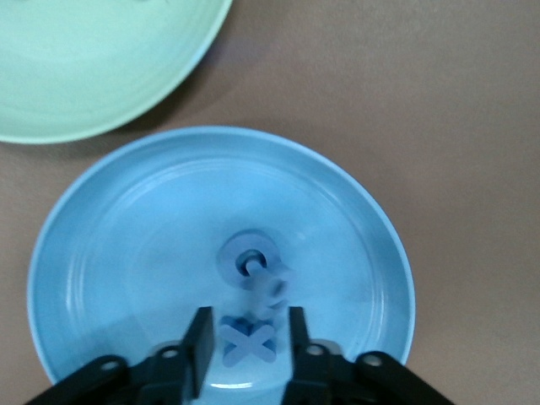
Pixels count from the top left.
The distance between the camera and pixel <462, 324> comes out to 0.198 metres.
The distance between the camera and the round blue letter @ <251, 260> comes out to 0.178 metres.
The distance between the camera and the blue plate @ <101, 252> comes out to 0.179 metres.
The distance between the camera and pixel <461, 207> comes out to 0.183 metres.
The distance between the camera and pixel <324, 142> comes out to 0.176 metres.
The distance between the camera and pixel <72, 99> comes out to 0.163 metres.
